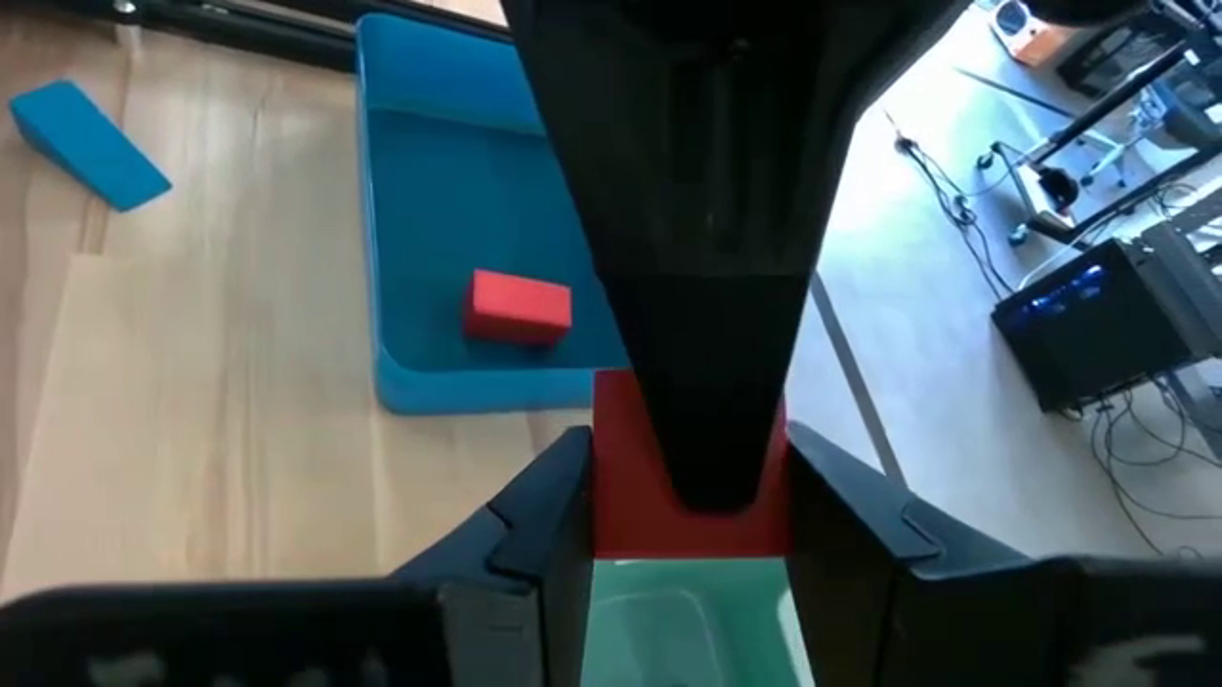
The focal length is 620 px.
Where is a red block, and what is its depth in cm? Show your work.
Location: (520, 308)
Edge pixels: (469, 301), (569, 318)
Size in the image = √((569 − 469)² + (318 − 301)²) = 101 px
Actual size ≈ 6.0 cm
Distance from the camera = focal length × actual size ÷ size in the image = 620 × 6.0 ÷ 101 = 36.8 cm
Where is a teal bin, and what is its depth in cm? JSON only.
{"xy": [694, 623], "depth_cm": 35.1}
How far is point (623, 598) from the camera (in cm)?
34.7
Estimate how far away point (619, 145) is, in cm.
8.3
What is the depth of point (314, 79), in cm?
42.7
